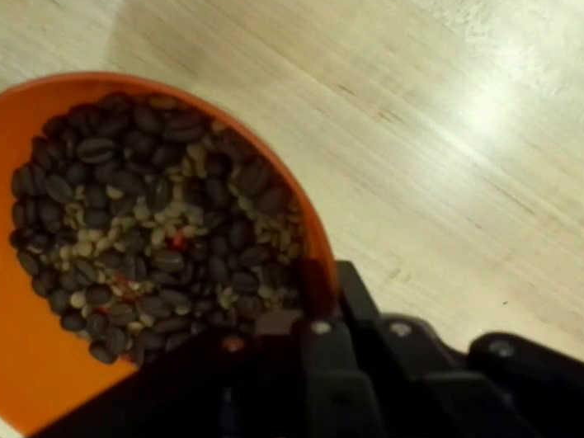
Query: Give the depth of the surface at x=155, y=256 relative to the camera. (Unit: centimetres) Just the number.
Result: 18.8
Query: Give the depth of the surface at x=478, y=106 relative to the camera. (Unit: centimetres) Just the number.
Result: 28.7
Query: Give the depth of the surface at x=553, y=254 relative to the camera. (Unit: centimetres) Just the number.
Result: 32.4
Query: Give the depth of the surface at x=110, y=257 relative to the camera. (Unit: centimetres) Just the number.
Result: 18.9
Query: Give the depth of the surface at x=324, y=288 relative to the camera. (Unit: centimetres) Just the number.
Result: 14.9
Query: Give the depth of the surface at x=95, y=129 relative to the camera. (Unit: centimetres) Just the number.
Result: 17.8
